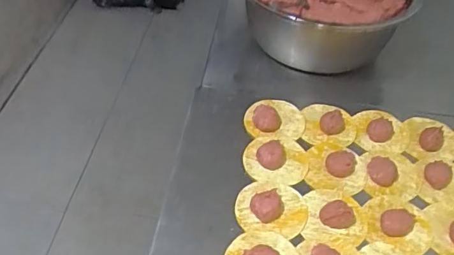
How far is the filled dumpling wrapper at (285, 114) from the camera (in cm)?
66.6
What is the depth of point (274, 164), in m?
0.61
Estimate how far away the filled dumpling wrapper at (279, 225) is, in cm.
56.5
